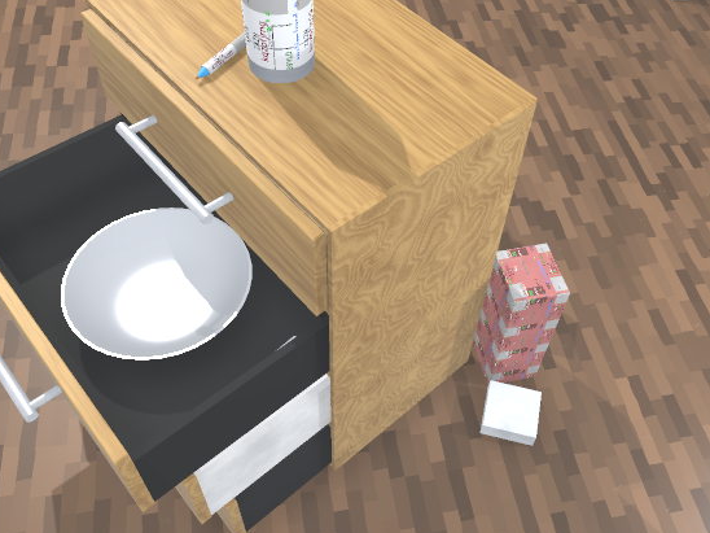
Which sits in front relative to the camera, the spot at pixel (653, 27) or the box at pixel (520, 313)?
The box at pixel (520, 313) is closest.
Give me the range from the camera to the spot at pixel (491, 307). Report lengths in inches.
The spot at pixel (491, 307) sits about 36.9 inches away.
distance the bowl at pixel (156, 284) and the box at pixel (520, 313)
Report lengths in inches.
Roughly 16.1 inches.
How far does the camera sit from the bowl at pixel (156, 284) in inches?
The bowl at pixel (156, 284) sits about 31.7 inches away.
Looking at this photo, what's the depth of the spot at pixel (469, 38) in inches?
About 57.5 inches from the camera.
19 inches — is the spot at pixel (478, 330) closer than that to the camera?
no
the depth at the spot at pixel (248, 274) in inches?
Somewhere near 30.3 inches.
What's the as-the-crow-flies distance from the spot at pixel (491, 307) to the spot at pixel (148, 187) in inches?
Close to 17.4 inches.
